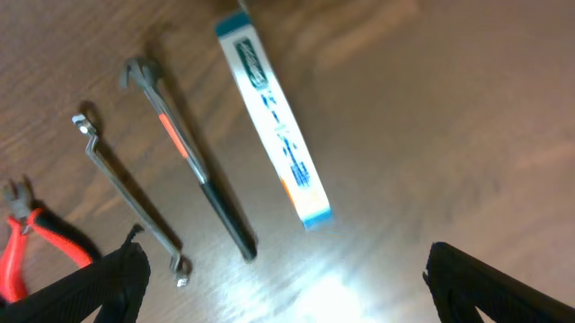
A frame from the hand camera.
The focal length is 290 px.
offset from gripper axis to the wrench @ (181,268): 0.09 metres to the left / 0.12 metres down
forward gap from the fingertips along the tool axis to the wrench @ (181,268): 0.12 metres
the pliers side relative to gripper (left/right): Left
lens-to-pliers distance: 0.23 metres
